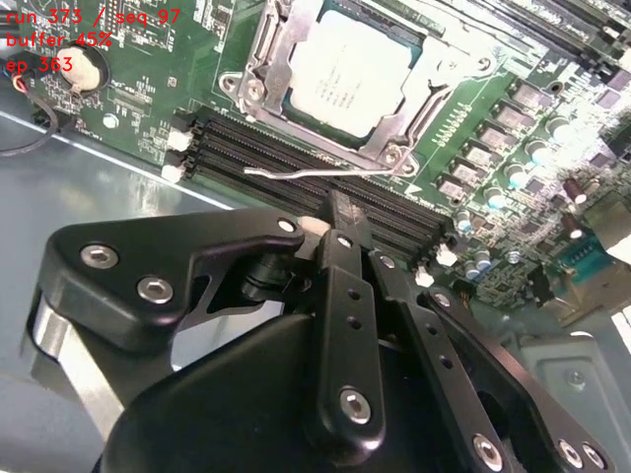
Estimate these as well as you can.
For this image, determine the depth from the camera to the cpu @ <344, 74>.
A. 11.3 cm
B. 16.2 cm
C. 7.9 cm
B
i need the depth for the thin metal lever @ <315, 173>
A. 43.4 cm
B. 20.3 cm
B
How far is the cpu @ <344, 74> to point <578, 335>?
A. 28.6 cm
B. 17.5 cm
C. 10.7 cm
B
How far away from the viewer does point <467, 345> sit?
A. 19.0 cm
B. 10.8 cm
B
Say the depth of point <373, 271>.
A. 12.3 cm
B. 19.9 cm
A
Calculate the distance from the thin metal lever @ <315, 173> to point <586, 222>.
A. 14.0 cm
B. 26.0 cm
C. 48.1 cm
A
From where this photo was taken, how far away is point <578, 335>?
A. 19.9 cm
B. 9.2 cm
A
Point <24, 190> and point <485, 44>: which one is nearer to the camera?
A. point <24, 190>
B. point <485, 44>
B
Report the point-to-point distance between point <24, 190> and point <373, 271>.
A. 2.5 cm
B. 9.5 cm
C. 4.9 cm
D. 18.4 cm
D
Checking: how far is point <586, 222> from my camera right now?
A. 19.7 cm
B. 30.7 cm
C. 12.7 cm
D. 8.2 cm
A
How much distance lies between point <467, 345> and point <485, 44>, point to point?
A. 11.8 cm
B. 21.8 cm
A
